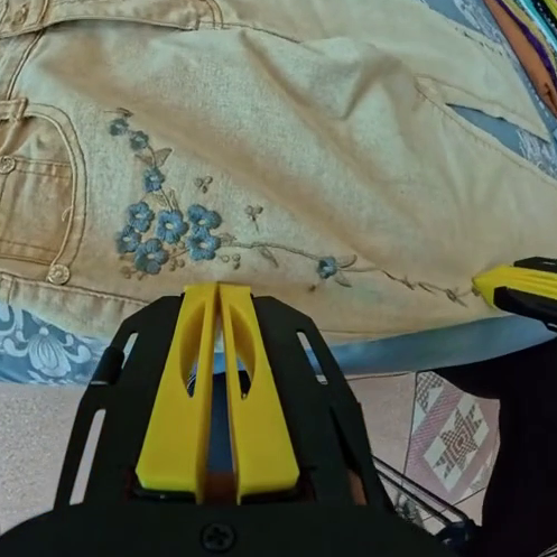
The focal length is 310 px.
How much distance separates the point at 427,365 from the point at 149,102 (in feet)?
1.368

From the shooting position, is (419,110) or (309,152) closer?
(309,152)

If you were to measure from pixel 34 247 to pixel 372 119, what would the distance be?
1.100 feet

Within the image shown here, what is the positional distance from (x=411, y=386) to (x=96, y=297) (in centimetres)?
124.5

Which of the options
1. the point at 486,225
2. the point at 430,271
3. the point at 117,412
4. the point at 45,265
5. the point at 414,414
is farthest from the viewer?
the point at 414,414

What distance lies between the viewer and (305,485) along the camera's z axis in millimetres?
62

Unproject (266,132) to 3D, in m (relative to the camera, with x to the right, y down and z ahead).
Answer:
(-0.007, -0.126, 0.259)

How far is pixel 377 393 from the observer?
1090 millimetres

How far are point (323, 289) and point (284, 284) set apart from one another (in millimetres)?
36

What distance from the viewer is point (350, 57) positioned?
262mm

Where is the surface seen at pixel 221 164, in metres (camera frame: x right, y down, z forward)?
(-0.041, -0.087, 0.229)

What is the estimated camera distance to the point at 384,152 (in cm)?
31.5

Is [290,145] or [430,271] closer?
[290,145]

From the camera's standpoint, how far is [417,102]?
0.354 metres

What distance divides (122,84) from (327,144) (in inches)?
7.58

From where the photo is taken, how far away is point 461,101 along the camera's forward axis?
439mm

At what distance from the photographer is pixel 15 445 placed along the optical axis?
1.970 feet

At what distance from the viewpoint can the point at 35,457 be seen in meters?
0.624

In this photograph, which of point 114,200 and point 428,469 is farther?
point 428,469

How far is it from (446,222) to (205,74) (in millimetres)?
295

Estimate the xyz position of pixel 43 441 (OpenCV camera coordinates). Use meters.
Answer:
(-0.647, 0.458, 0.643)

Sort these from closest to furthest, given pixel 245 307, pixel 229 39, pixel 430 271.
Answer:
pixel 245 307
pixel 229 39
pixel 430 271

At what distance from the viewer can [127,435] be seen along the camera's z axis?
6.2 cm
